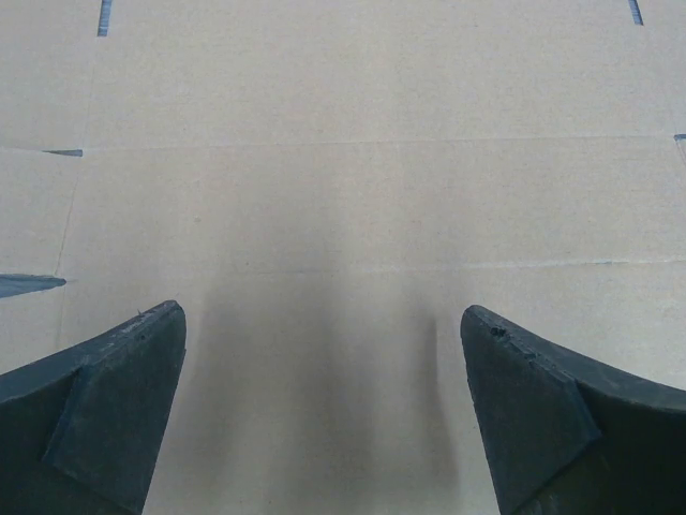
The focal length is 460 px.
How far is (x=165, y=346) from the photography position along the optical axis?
128mm

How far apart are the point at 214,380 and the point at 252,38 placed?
15.9 centimetres

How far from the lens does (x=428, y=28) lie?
226 millimetres

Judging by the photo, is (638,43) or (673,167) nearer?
(673,167)

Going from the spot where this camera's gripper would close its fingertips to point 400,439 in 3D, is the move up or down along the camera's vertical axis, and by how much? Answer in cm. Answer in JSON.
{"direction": "down", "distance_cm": 4.6}

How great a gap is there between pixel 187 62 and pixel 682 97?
231 mm

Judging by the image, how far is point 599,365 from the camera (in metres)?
0.095

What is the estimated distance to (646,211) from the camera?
0.198m

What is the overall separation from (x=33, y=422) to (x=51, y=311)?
0.406 feet

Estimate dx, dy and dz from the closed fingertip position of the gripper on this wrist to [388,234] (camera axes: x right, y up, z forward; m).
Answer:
(0.025, 0.028, 0.042)

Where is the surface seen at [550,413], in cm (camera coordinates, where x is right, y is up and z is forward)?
(4.0, -3.0, 9.1)

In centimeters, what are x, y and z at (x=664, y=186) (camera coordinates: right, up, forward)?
(13.8, 3.1, 20.2)

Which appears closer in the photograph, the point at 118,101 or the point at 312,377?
the point at 312,377

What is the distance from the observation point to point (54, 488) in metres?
0.076

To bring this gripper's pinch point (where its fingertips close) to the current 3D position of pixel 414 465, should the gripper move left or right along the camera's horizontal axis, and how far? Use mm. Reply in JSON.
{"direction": "right", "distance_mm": 32}

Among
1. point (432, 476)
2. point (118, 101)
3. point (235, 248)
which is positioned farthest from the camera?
point (118, 101)

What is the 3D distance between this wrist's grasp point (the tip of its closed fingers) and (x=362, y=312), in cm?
3.4

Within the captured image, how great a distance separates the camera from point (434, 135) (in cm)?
20.7

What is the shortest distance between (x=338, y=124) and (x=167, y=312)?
0.116 m

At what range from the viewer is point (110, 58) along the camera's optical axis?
0.215 m

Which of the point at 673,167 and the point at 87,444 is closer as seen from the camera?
the point at 87,444

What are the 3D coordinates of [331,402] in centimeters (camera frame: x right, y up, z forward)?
(-0.4, -5.3, 16.9)

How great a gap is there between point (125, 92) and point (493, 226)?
0.174 metres

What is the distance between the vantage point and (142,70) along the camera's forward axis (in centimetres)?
21.3

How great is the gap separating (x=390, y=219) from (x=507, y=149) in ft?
0.205

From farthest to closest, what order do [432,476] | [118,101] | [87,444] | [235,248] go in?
[118,101]
[235,248]
[432,476]
[87,444]

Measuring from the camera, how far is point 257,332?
0.176m
